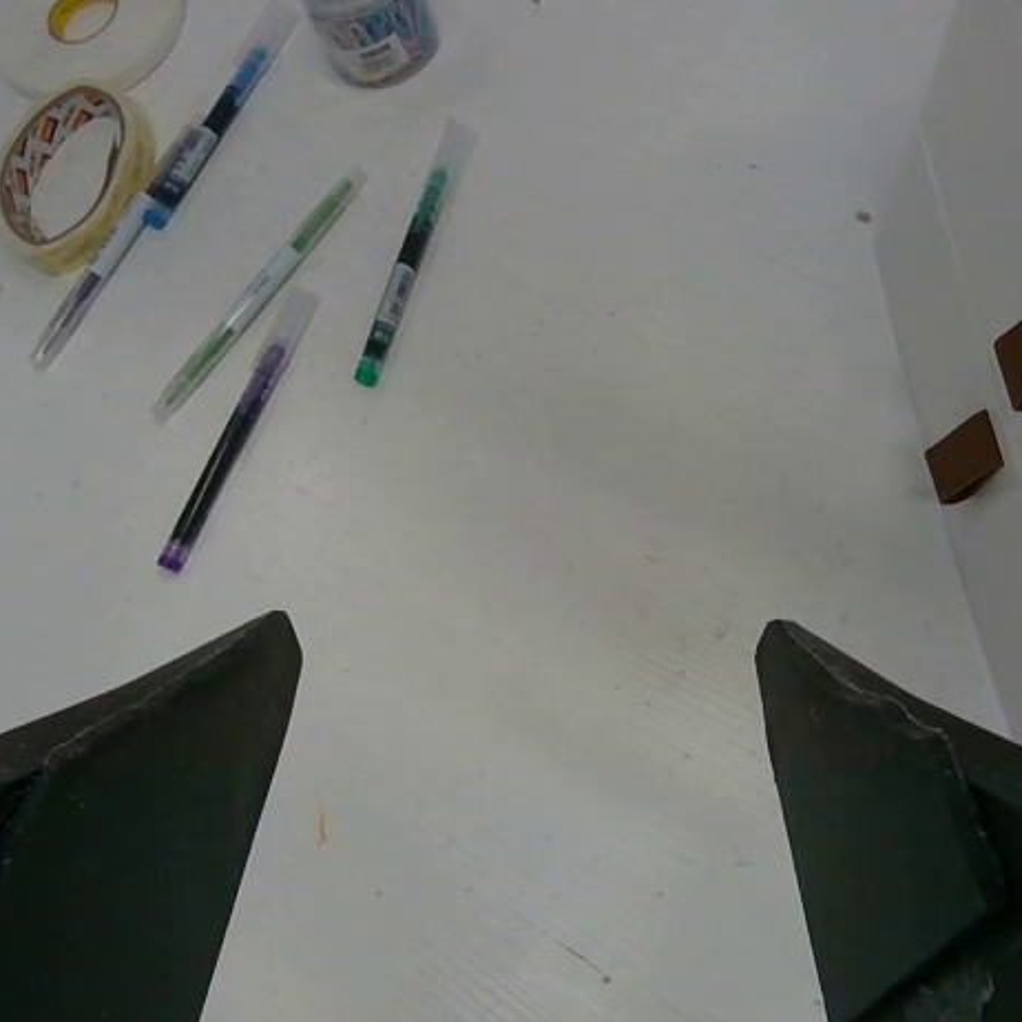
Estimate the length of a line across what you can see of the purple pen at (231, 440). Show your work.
True size: about 14.1 cm
Edges: (167, 570), (306, 293)
Apparent size = sqrt((306 - 167)^2 + (570 - 293)^2) = 310 px
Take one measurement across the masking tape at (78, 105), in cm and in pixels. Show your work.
True size: about 9.5 cm
Edges: (16, 245), (124, 97)
Apparent size = sqrt((124 - 16)^2 + (245 - 97)^2) = 183 px
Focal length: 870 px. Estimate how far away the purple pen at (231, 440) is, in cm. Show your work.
Distance = focal length * true size / apparent size = 870 * 14.1 / 310 = 39.6 cm
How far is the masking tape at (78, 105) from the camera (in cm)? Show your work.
Distance = focal length * true size / apparent size = 870 * 9.5 / 183 = 45.2 cm
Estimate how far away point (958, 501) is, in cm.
31.4
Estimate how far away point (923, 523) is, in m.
0.340
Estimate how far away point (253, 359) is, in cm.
40.3
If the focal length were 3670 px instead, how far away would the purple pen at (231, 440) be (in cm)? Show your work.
Distance = focal length * true size / apparent size = 3670 * 14.1 / 310 = 166.9 cm
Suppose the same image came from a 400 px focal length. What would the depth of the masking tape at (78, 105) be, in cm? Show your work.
Distance = focal length * true size / apparent size = 400 * 9.5 / 183 = 20.8 cm
